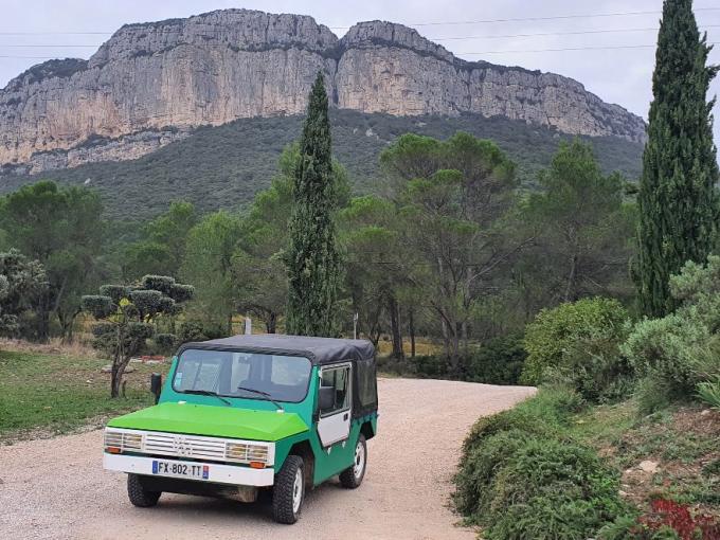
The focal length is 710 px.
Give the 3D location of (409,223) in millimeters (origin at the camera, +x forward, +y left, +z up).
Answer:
(30938, -2150, 2011)

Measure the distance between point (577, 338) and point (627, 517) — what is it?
9779 millimetres

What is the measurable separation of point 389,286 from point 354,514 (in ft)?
85.1

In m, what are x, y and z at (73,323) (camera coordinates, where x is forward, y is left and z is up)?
(41.41, 16.74, -3.12)

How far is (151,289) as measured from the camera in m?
16.5

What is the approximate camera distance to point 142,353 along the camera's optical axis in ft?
90.7

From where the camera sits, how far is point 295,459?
6.41 m

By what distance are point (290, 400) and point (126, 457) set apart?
5.16 feet

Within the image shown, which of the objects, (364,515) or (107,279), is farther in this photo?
(107,279)

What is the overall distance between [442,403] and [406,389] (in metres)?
3.47

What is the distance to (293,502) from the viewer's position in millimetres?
6320

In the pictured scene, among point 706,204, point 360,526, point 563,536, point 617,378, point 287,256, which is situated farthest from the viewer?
point 287,256

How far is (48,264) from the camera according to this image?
35.9 metres

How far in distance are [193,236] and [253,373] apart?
31775mm

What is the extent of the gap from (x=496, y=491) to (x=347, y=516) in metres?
1.46

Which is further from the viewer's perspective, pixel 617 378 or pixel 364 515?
pixel 617 378

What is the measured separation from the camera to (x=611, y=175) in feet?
102

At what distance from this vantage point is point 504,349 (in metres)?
29.6

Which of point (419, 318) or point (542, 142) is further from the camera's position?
point (542, 142)

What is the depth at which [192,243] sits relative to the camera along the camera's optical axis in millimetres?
37594

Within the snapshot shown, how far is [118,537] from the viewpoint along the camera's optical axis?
5.60m

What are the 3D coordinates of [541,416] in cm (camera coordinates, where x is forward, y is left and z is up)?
(1072, -275, -222)

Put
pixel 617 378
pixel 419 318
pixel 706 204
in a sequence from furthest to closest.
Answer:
pixel 419 318 → pixel 706 204 → pixel 617 378
